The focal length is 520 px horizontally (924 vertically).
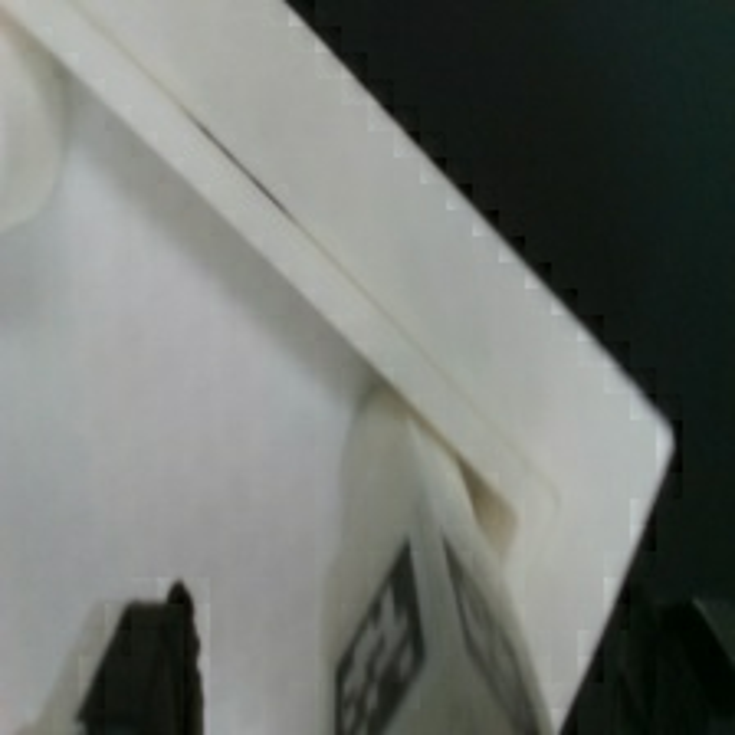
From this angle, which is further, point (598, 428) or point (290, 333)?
point (290, 333)

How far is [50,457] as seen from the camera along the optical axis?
147mm

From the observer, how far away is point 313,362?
0.481 ft

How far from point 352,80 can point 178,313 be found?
0.212 feet

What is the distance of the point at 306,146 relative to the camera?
0.365 ft

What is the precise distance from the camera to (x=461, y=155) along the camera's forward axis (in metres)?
0.14

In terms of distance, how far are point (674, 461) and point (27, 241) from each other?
18.7 cm

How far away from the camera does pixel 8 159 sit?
120 mm

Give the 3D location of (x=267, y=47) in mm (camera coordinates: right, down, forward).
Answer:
(-22, -37, 108)

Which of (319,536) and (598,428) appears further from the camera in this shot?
(319,536)

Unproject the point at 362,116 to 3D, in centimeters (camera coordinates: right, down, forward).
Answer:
(-0.2, -3.0, 11.1)

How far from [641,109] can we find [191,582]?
0.15m

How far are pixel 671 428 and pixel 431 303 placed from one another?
87 mm

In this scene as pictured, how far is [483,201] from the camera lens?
14.3cm

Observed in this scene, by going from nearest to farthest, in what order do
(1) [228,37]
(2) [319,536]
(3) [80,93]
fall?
(1) [228,37] < (3) [80,93] < (2) [319,536]

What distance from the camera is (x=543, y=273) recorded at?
0.483 ft

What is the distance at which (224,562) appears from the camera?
154 millimetres

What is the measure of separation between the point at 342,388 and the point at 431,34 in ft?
0.19

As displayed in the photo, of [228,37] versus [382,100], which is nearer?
[228,37]

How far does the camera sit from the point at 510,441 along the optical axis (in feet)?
0.41

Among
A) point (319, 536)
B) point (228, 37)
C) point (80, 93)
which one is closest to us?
point (228, 37)

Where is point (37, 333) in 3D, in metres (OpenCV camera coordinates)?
(-0.091, -0.004, 0.141)

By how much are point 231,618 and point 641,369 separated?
129mm
